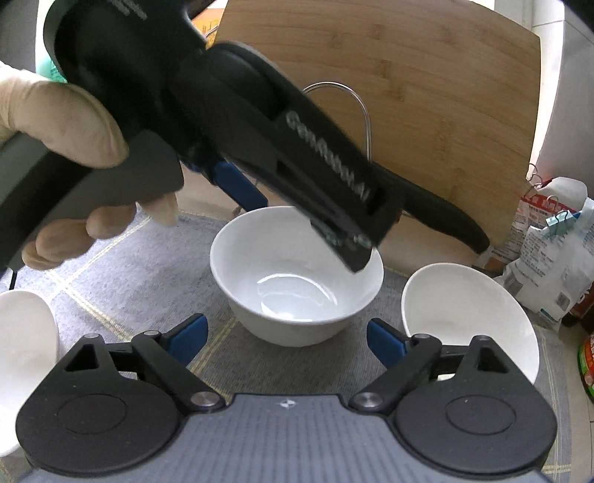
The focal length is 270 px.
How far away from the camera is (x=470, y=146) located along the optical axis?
0.20 metres

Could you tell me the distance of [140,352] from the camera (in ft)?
0.24

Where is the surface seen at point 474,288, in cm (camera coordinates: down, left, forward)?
(2.5, -14.1, 17.4)

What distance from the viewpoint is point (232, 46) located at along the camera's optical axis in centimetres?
6.4

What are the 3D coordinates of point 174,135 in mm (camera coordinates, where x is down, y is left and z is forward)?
(-47, 44, 95)

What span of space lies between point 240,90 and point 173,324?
0.17 m

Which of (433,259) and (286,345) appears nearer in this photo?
(286,345)

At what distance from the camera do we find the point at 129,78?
6.6cm

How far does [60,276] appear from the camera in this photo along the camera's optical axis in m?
0.20

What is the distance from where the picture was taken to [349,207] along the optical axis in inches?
3.39

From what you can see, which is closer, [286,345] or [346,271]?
[286,345]

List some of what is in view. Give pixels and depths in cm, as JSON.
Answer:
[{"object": "grey checked mat", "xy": [122, 266], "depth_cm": 22.0}]

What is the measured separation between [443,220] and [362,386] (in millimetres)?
152

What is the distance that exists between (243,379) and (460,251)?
277mm

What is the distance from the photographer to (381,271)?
0.17 meters

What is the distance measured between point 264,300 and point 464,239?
18.1 cm

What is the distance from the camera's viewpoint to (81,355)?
0.220 ft

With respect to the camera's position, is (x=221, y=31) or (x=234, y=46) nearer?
(x=234, y=46)
